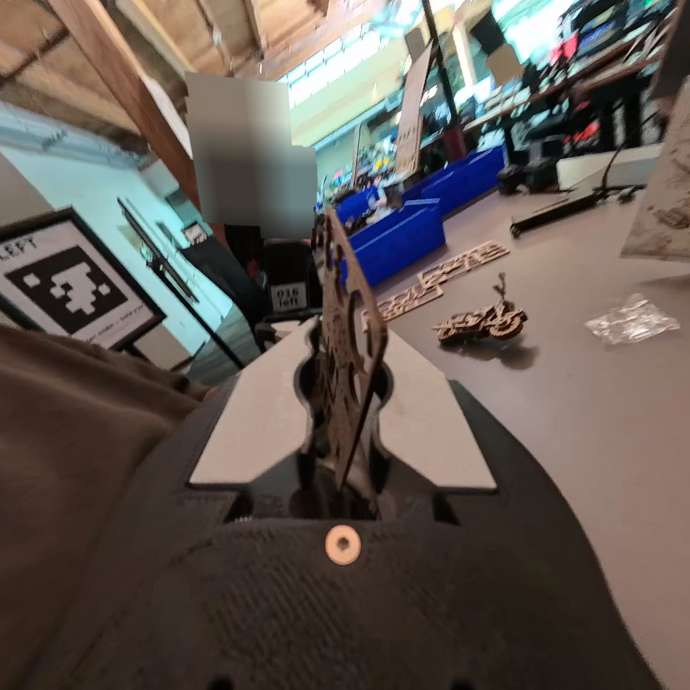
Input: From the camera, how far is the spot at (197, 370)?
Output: 3.639 metres.
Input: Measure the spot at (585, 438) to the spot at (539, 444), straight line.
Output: 0.033 metres.
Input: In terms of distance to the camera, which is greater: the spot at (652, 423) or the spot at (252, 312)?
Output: The spot at (252, 312).
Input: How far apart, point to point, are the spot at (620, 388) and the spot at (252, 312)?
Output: 1.369 metres.
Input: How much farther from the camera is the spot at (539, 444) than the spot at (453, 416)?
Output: 0.168 metres.
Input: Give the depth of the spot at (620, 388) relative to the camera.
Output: 0.250 metres.
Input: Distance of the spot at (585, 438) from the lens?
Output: 0.234 metres.
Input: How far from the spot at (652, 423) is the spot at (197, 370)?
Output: 4.016 metres.
